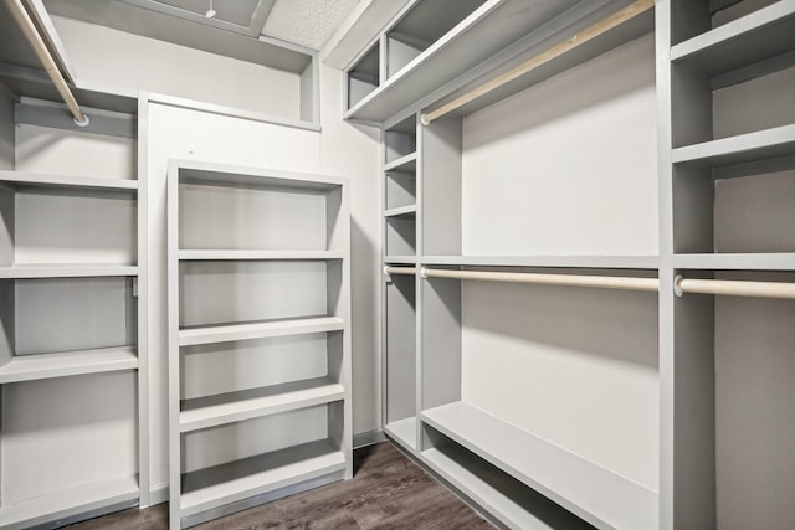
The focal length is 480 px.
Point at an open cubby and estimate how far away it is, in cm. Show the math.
Location: (400, 359)
Edge pixels: (400, 274), (401, 443)
Span in pixels = sqrt((401 - 400)**2 + (443 - 274)**2) = 169 px
Real span ~ 101.6 cm
Depth = focal length * real span / span in pixels = 480 * 101.6 / 169 = 288.6 cm
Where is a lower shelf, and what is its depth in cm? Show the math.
Location: (258, 476)
Edge pixels: (181, 497), (342, 452)
Span in pixels = sqrt((342 - 181)**2 + (497 - 452)**2) = 167 px
Real span ~ 80.4 cm
Depth = focal length * real span / span in pixels = 480 * 80.4 / 167 = 231.1 cm
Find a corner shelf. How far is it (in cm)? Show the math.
Location: (258, 330)
Edge pixels: (179, 338), (344, 322)
Span in pixels = sqrt((344 - 179)**2 + (338 - 322)**2) = 166 px
Real span ~ 77.8 cm
Depth = focal length * real span / span in pixels = 480 * 77.8 / 166 = 225.0 cm
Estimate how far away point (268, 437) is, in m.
2.592
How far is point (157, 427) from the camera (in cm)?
231.5
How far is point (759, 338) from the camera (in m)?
1.549
